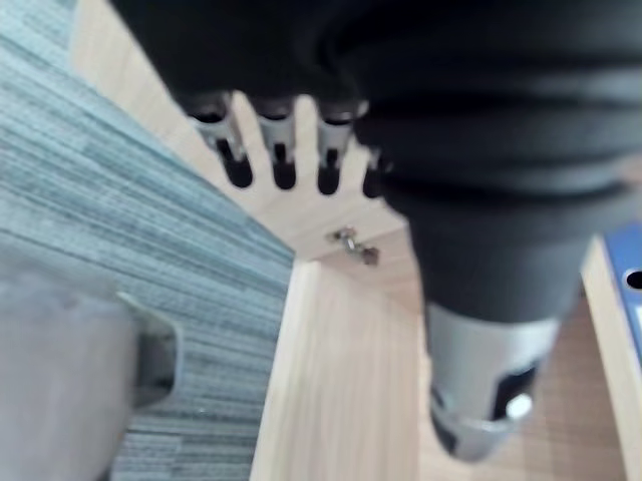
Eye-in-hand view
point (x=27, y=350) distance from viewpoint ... 6.6 centimeters.
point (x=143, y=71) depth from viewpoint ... 33.6 centimeters.
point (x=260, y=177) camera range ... 41.7 centimeters.
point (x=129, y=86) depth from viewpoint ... 35.9 centimeters.
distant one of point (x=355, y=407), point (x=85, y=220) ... Point (x=355, y=407).
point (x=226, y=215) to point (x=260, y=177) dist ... 14.6 centimeters.
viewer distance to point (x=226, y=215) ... 52.9 centimeters.
